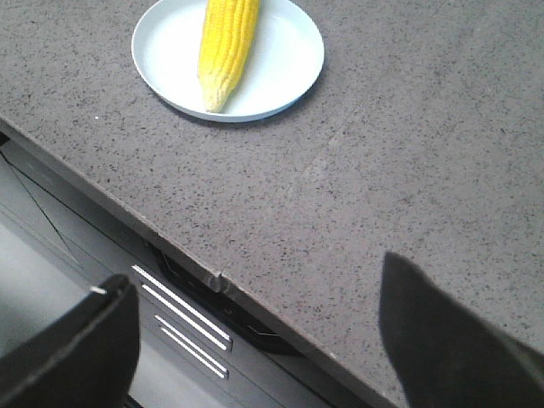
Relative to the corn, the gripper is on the right.
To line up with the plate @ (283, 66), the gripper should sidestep right.
